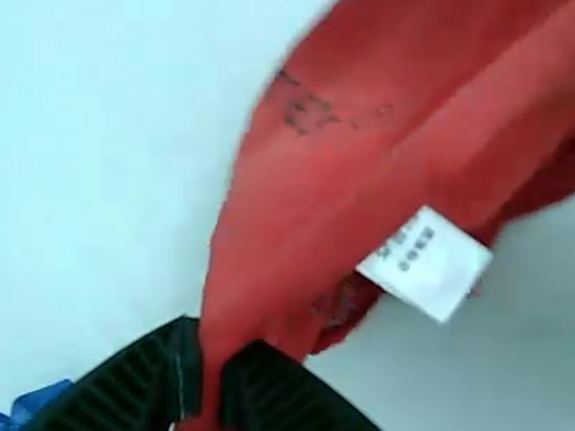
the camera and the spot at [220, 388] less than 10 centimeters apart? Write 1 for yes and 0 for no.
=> 0
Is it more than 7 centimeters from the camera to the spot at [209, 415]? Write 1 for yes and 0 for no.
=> 1
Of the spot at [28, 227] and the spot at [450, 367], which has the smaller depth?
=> The spot at [450, 367] is nearer.
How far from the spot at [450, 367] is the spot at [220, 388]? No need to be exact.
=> They're about 17 centimeters apart.
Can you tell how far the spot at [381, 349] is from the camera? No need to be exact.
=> 29 centimeters or so.
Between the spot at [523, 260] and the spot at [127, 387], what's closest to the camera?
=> The spot at [127, 387] sits closer.
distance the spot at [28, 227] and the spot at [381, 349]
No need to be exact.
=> Looks like 22 centimeters.
